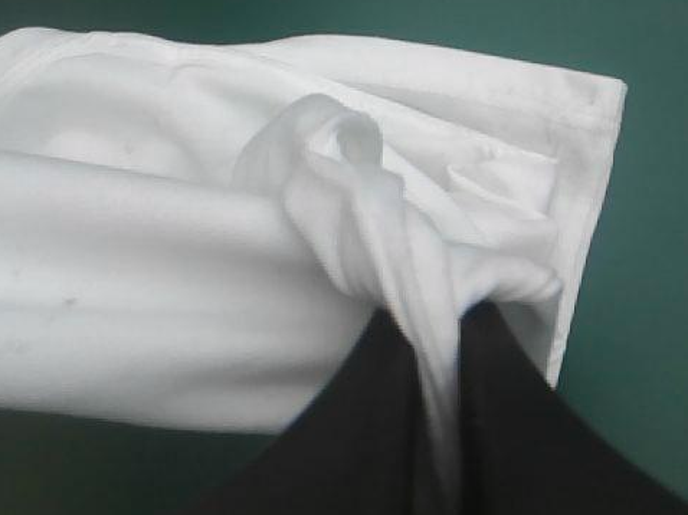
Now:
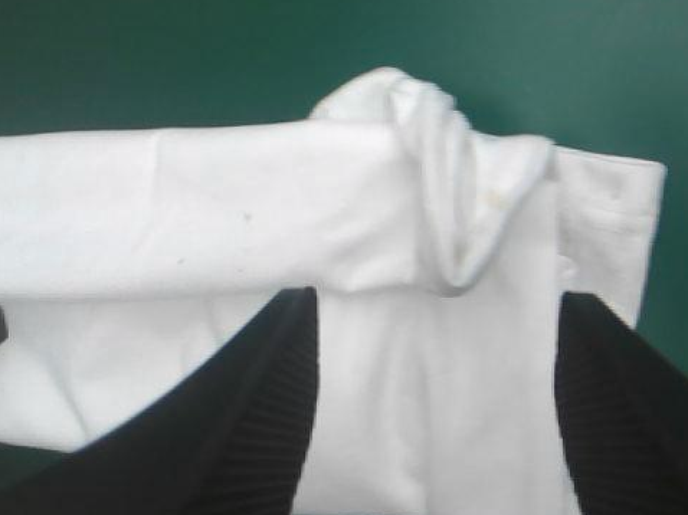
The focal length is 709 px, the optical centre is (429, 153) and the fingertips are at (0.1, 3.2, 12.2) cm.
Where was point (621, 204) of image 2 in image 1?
[594, 109]
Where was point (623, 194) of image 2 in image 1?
[597, 101]
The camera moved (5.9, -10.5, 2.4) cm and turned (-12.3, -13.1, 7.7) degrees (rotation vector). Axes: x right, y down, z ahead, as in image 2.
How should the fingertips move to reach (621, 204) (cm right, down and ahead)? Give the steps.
Same point in image 1: (594, 109)
Lens distortion: small
Without the rotation = (594, 109) rotated by (12.3, 13.1, -7.7) degrees = (770, -96)
Shift in y = -96 - 204 = -300 px
Pixels from centre = -96 - 153 = -249 px
Depth = (focal length * move down - pixels from centre * move ahead) / shift = (709 * (-10.5) - (-249) * 2.4) / (-300) = (-7444.5 - (-597.6)) / (-300) = -6846.9 / (-300) = 22.8 cm
Right of the camera = (x - centre x) * depth / focal length = (621 - 429) * 22.8 / 709 = 6.2 cm
Down from the camera = (y - centre y) * depth / focal length = (204 - 153) * 22.8 / 709 = 1.6 cm
From the fingertips = (right, down, depth) - fingertips = (6.2, 1.6, 22.8) - (0.1, 3.2, 12.2) = (6.1, -1.6, 10.6) cm
Between the fingers? no
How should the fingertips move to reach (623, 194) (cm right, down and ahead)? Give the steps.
Same point in image 1: (597, 101)
Lens distortion: small
Without the rotation = (597, 101) rotated by (12.3, 13.1, -7.7) degrees = (773, -106)
Shift in y = -106 - 194 = -300 px
Pixels from centre = -106 - 153 = -259 px
Depth = (focal length * move down - pixels from centre * move ahead) / shift = (709 * (-10.5) - (-259) * 2.4) / (-300) = (-7444.5 - (-621.6)) / (-300) = -6822.9 / (-300) = 22.7 cm
Right of the camera = (x - centre x) * depth / focal length = (623 - 429) * 22.7 / 709 = 6.2 cm
Down from the camera = (y - centre y) * depth / focal length = (194 - 153) * 22.7 / 709 = 1.3 cm
From the fingertips = (right, down, depth) - fingertips = (6.2, 1.3, 22.7) - (0.1, 3.2, 12.2) = (6.1, -1.9, 10.5) cm
Between the fingers? no
